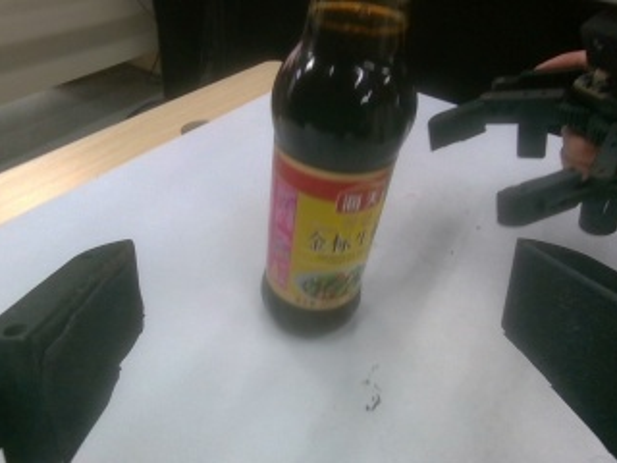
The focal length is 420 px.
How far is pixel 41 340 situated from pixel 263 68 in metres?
0.65

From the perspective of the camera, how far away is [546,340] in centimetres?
8.6

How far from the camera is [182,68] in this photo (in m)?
1.63

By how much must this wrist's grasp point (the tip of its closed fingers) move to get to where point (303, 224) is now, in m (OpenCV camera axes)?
(-0.005, -0.011, 0.094)

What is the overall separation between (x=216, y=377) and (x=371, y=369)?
0.10 metres

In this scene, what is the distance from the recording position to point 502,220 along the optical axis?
229 mm

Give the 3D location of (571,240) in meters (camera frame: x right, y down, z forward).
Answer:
(0.231, 0.008, 0.383)

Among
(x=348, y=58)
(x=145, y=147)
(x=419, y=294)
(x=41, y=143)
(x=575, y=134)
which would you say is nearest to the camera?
(x=348, y=58)

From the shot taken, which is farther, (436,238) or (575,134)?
(436,238)

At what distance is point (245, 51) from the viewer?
1.35 meters

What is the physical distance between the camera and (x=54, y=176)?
401mm

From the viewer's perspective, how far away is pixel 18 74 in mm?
1282

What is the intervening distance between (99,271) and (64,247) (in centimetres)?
27.2

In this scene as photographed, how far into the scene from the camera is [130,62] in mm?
2125

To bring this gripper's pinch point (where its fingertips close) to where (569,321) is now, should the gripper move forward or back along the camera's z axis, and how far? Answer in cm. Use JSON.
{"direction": "back", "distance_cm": 3.4}

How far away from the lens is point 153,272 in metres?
0.30

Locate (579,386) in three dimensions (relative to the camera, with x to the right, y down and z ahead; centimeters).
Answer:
(4.8, 2.8, 7.8)

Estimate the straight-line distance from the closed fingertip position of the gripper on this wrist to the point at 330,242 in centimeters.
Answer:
9.7

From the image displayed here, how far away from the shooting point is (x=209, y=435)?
22.2 centimetres

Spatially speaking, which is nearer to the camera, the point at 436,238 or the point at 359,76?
the point at 359,76

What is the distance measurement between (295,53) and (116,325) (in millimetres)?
138

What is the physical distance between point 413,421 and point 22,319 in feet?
0.75

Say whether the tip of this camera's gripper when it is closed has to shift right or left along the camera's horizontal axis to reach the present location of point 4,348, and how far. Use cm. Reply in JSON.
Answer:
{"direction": "left", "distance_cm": 4.5}

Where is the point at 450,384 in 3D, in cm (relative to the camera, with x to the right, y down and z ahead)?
(8.7, 9.4, 26.3)

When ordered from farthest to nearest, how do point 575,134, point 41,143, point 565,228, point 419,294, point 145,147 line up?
point 41,143 → point 145,147 → point 565,228 → point 419,294 → point 575,134

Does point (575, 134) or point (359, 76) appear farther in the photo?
point (575, 134)

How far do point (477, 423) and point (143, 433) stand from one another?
0.19m
